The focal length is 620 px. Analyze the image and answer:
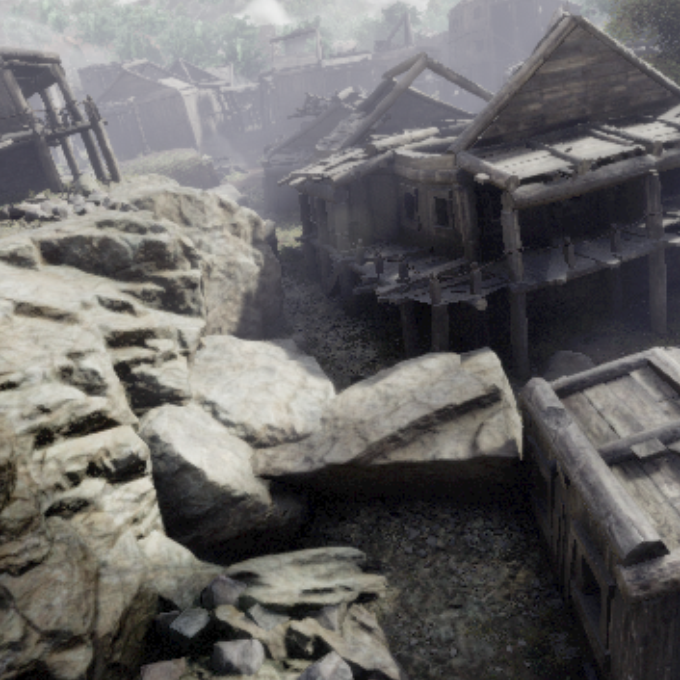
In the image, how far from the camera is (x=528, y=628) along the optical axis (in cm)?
983

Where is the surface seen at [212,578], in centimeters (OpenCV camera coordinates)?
(-231, 430, 1119)

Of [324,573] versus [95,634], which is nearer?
[95,634]

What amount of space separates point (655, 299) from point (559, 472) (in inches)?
422

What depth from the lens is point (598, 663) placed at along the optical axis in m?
8.96

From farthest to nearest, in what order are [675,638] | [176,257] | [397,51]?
[397,51] → [176,257] → [675,638]

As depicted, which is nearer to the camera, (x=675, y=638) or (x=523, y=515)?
(x=675, y=638)

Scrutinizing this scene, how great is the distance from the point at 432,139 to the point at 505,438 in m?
15.1

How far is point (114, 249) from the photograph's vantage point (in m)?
14.9

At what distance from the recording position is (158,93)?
5706 cm

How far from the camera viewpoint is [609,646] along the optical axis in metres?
8.33

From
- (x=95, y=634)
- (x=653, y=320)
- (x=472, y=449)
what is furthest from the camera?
(x=653, y=320)

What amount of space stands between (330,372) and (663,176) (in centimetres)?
1411

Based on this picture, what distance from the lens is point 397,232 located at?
873 inches

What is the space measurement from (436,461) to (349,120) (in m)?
21.2

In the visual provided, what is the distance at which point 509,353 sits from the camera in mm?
18110

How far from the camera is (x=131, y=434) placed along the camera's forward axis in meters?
11.6

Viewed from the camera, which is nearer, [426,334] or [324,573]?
[324,573]

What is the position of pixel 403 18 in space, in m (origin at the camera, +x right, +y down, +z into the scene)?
(6.35, -32.56, 61.60)

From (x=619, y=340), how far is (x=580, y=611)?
35.5 ft

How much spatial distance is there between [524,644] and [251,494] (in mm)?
5323

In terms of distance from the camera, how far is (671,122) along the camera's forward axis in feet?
59.4

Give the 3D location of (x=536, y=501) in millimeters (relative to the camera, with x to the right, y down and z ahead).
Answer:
(3561, 2926, 11386)
